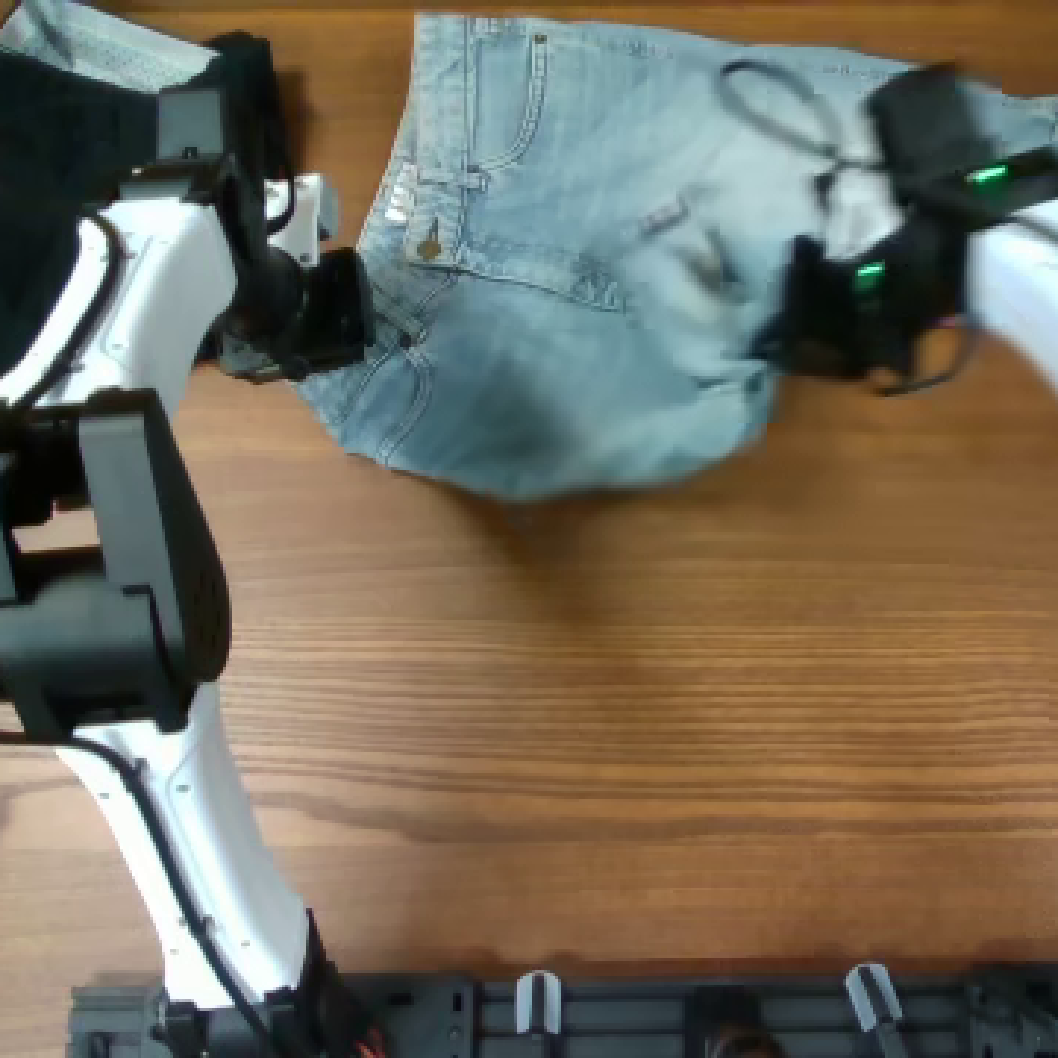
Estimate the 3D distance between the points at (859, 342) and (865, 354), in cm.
1.5
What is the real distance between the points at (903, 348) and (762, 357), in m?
0.10
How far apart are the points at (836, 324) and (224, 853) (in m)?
0.44
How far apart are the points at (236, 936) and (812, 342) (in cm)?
44.8
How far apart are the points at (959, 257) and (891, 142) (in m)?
0.11
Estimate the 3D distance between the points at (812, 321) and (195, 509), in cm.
38.2
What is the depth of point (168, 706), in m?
0.55
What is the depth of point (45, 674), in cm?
53.4
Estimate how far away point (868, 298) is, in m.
0.77
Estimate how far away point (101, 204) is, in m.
0.67
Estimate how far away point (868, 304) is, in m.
0.77
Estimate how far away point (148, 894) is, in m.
0.62
